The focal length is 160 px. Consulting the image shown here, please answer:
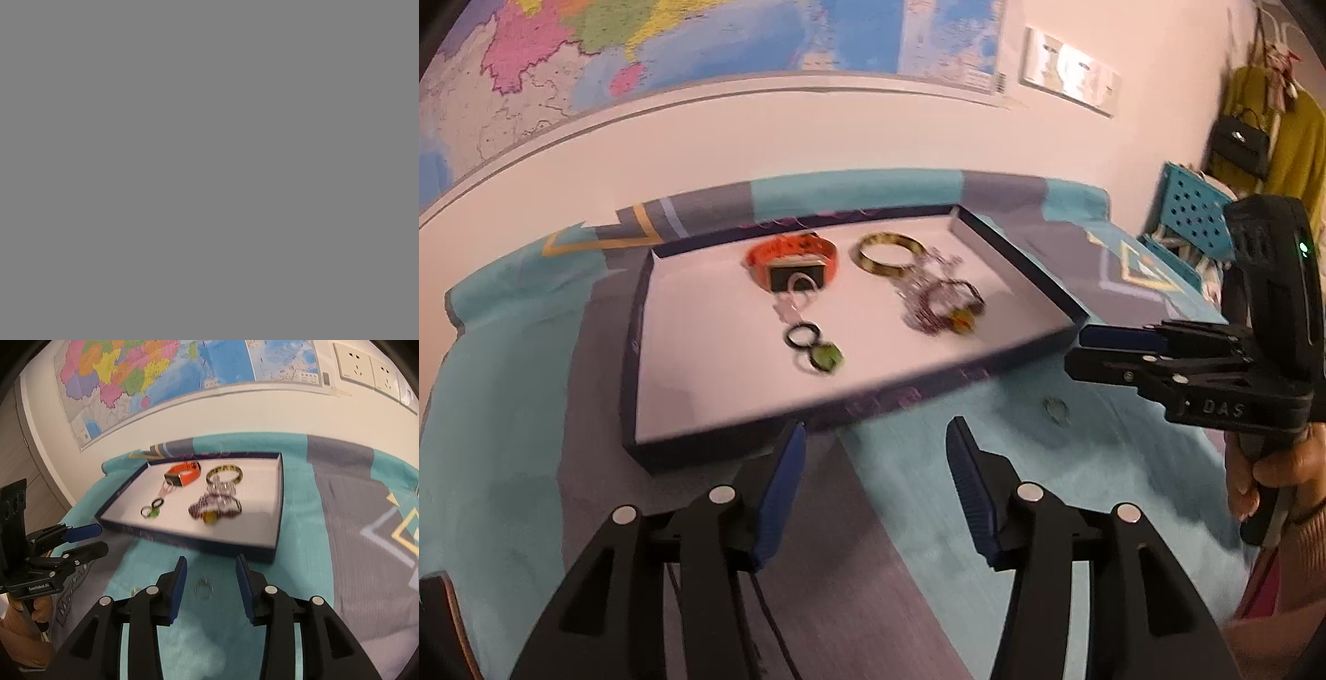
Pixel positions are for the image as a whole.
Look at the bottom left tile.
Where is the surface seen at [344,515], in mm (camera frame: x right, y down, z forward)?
(172, -7, 154)

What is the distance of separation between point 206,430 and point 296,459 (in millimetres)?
210

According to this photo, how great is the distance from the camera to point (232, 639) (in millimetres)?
106

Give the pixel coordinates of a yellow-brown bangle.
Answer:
[224,475]

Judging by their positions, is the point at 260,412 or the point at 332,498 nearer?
the point at 332,498

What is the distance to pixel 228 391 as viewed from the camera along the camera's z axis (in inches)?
9.75

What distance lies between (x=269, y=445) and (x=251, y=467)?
0.269 ft

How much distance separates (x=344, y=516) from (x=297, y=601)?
0.157 metres

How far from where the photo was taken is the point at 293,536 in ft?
0.526

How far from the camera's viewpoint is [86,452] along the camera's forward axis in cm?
53.1

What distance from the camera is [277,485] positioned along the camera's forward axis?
8.76 inches

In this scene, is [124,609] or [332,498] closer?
[124,609]

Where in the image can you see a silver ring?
[203,589]

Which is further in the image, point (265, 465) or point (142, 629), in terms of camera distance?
point (265, 465)

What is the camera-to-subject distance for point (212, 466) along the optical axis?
28.9 cm

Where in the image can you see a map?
(156, 379)

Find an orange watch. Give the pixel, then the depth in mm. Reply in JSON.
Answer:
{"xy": [187, 475], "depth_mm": 265}

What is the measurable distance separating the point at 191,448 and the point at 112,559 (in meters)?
0.294

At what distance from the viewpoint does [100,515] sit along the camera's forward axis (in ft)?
0.825

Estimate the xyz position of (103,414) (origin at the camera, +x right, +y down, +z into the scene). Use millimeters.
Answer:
(-362, -361, 359)

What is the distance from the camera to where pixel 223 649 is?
0.101 metres

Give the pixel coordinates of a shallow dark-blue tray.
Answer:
(279, 502)
